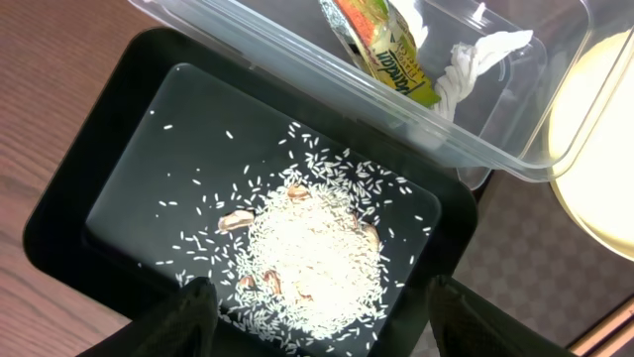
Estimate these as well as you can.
[request] Give the distance from the end effector fingertips to the shallow black tray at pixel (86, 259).
[reply] Around 237 mm.
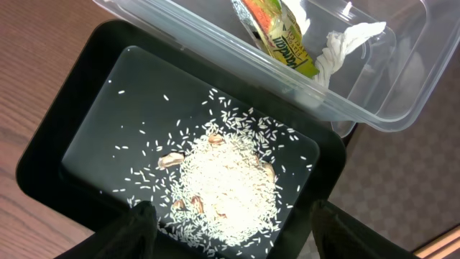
[request] Give the distance from the end effector fingertips to the black tray at pixel (61, 188).
[reply] Around 238 mm.
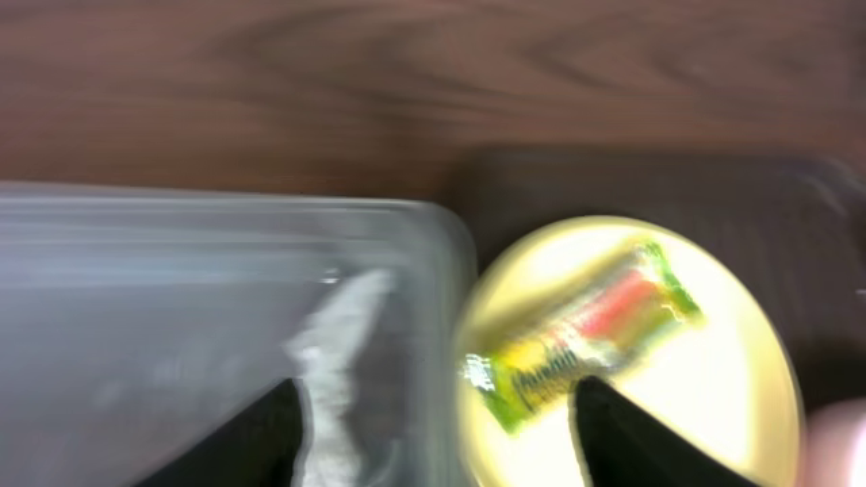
[request] Give the distance from the end effector fingertips to the yellow plate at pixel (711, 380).
[reply] Around 232 mm.
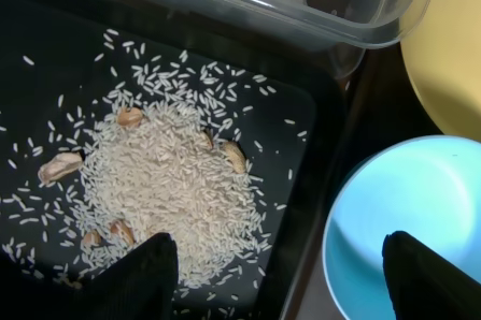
[request] Give the distance from the end effector fingertips to the blue bowl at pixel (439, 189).
[reply] Around 172 mm.
